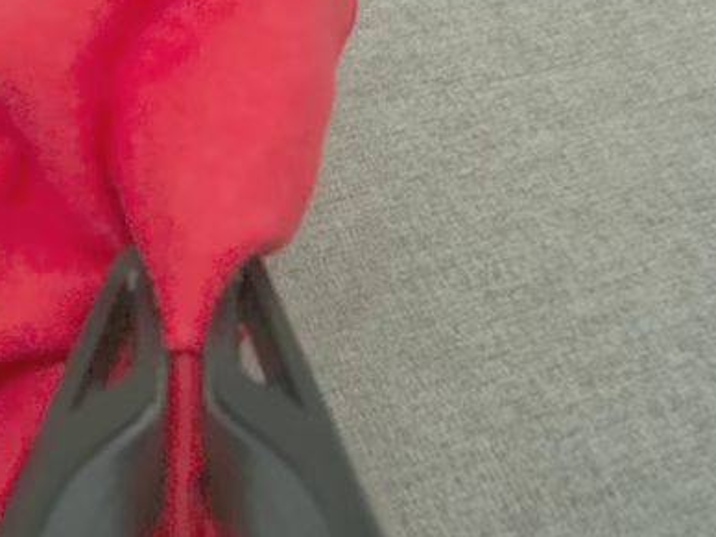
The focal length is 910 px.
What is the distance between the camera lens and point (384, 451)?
166 millimetres

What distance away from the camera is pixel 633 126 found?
0.706 feet

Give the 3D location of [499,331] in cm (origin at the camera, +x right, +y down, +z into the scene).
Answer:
(2.5, 1.2, 18.2)

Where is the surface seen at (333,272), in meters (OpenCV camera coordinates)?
(-0.005, 0.001, 0.181)

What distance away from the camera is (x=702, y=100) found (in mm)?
223

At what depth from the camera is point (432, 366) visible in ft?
0.577

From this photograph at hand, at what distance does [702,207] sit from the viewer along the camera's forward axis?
0.207 meters

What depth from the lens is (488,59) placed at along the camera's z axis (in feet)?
0.714

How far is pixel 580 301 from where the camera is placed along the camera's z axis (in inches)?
7.46

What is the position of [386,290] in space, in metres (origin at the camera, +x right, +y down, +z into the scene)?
(0.005, 0.004, 0.182)

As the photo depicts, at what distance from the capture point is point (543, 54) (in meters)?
0.221

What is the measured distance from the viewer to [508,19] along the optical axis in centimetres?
22.6
